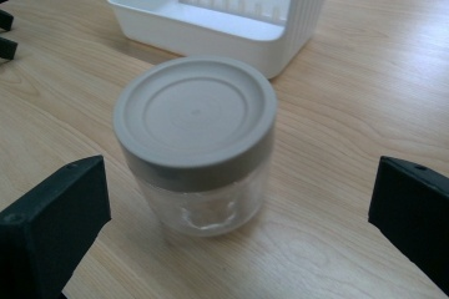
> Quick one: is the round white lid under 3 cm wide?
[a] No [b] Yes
[a] No
